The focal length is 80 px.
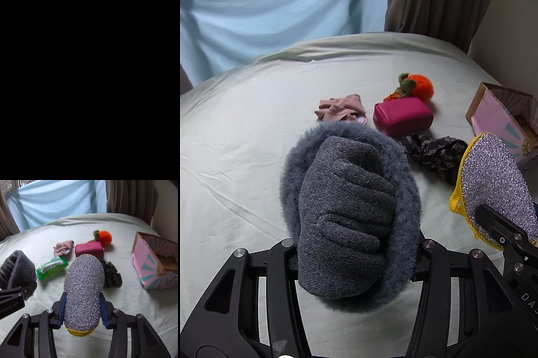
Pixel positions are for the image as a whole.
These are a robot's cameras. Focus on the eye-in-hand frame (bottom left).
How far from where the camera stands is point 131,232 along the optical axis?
0.42 m

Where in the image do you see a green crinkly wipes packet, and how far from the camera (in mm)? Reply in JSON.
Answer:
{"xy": [52, 267], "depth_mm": 230}

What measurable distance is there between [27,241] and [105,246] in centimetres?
53.4

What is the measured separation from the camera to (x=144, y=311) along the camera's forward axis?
0.16 m

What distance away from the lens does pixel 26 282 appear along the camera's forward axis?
117 millimetres

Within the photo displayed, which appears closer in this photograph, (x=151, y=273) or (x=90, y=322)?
(x=90, y=322)

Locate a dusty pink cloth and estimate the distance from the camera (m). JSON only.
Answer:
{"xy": [62, 247], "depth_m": 0.303}

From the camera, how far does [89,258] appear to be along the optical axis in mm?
125

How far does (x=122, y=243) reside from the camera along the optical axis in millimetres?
349

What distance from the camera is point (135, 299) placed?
0.19 meters

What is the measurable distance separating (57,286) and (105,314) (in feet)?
0.61

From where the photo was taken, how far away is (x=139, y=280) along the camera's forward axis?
0.741ft

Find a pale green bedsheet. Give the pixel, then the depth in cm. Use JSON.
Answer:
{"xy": [143, 310], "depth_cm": 16.4}

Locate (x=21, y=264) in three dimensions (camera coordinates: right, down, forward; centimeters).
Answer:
(-11.1, -0.9, 10.5)

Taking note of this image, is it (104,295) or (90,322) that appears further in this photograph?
(104,295)

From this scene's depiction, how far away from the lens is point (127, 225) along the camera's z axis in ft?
1.61

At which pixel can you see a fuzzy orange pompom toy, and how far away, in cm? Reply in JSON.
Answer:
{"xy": [104, 236], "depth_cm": 30.4}

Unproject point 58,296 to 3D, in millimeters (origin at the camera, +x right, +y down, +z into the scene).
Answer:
(-80, 74, 205)

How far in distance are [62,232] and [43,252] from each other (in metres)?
0.19

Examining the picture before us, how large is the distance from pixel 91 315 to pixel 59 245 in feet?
1.00

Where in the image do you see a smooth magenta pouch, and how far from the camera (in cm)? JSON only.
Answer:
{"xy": [89, 250], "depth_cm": 27.2}

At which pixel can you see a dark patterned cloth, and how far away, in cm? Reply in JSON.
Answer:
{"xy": [111, 274], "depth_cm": 20.5}

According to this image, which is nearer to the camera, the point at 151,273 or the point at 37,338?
the point at 37,338
